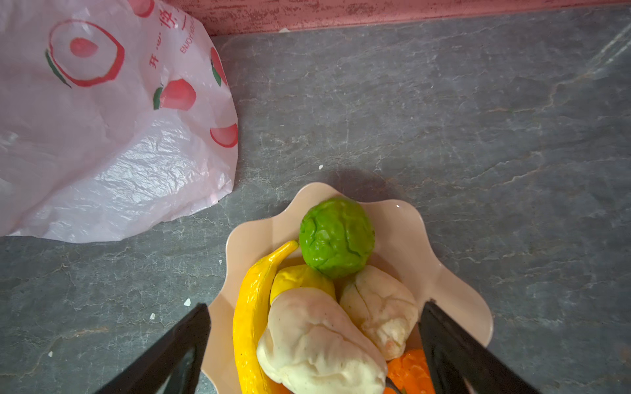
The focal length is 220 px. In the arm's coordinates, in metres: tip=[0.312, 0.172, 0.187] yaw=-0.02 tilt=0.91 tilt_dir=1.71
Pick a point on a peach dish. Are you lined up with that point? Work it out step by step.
Peach dish: at (409, 235)
Where the gripper would land if it went straight down: (326, 310)
Offset right in the image: about 0.074 m
Offset up in the image: about 0.058 m
Image right, in the arm's axes = (cos(yaw), sin(yaw)) = (cos(-0.02), sin(-0.02)) = (1.000, -0.020)
Image up, in the arm's axes = (-sin(yaw), cos(yaw)) = (0.020, 1.000)
Move = offset right * image right + offset up * image up = 0.074 * (1.000, -0.020) + 0.058 * (0.020, 1.000) = (0.075, 0.057) m
Target = tip + move = (0.312, 0.172) + (0.075, 0.057) = (0.387, 0.229) m
Length of the move = sqrt(0.075^2 + 0.057^2) = 0.094 m
Lined up (within 0.02 m)? 0.094 >= 0.02, so no
